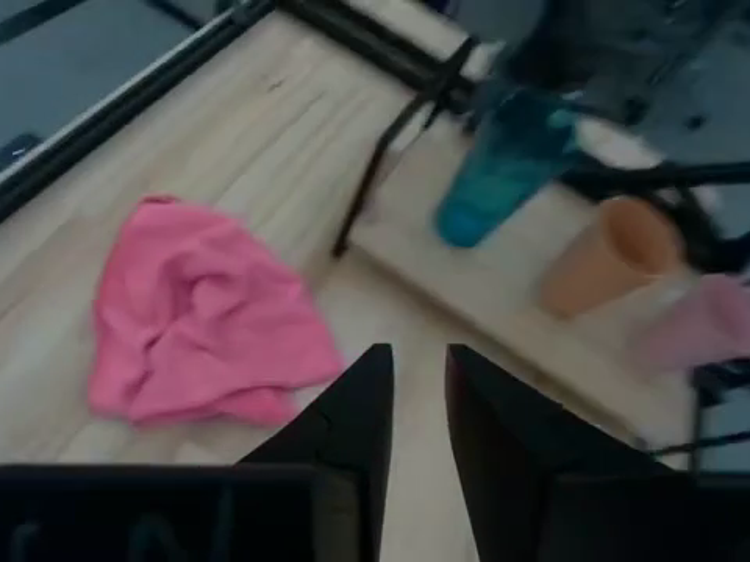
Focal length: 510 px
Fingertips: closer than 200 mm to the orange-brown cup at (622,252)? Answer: Nope
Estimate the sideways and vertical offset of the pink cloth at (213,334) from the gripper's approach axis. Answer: Left by 154 mm and down by 133 mm
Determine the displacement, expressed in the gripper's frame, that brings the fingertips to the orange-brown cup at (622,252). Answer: Right by 220 mm, down by 78 mm and forward by 365 mm
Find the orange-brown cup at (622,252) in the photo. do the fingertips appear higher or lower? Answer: Lower
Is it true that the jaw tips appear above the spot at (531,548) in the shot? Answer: Yep
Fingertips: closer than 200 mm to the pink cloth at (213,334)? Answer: Nope
